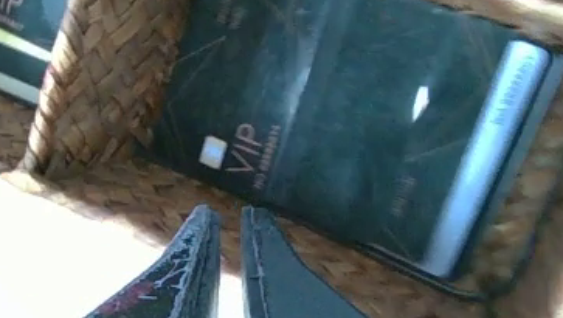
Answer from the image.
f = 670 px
How far is it from the surface at (34, 6) over to the surface at (138, 126)? Report lengths in cm. Answer in a sentence.
Answer: The surface at (34, 6) and the surface at (138, 126) are 6.9 centimetres apart.
From the camera, how far is the surface at (433, 236)? Report lengths in cm. Answer in a sentence.
Answer: Measured from the camera, the surface at (433, 236) is 23.7 centimetres away.
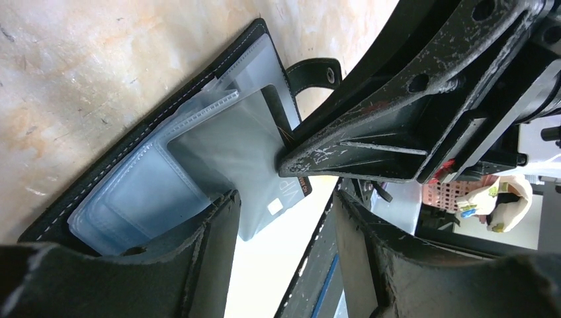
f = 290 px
How far is it from the surface at (339, 70) over to the surface at (346, 62)? Report lengths in cm. Answer in a sentence.
Answer: The surface at (339, 70) and the surface at (346, 62) are 13.2 centimetres apart.
From the camera, how far is the surface at (254, 144)? Report lengths in cm. Answer in a sentence.
Answer: Measured from the camera, the surface at (254, 144) is 14.5 centimetres away.
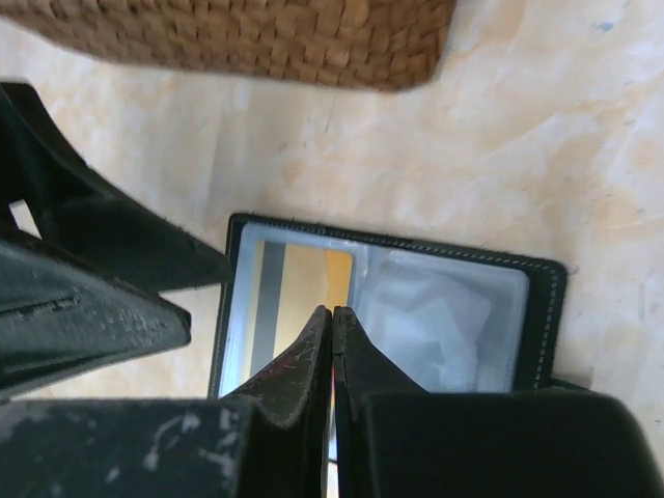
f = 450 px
How far is it from the surface at (305, 360) over to the surface at (376, 34)? Report lengths in cm. Answer in a sentence.
Answer: The surface at (305, 360) and the surface at (376, 34) are 10.9 centimetres apart.
From the camera, how far is the surface at (560, 306)? Report lengths in cm. Answer in a sentence.
Answer: Measured from the camera, the surface at (560, 306) is 15.3 centimetres away.
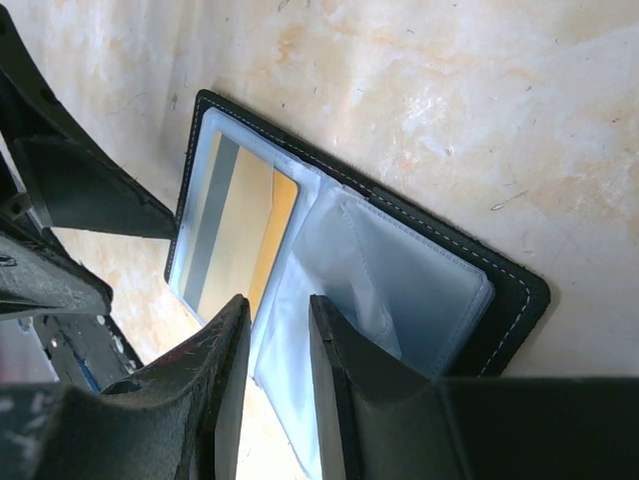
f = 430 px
How far is it from the surface at (372, 337) over to the surface at (475, 147)? Report lengths in cm. Answer in a sentence.
Answer: The surface at (372, 337) and the surface at (475, 147) are 6.3 centimetres apart.
From the camera, how far is the surface at (197, 19)? Report lengths in cm. Answer in a sentence.
Answer: Measured from the camera, the surface at (197, 19) is 19.8 centimetres away.
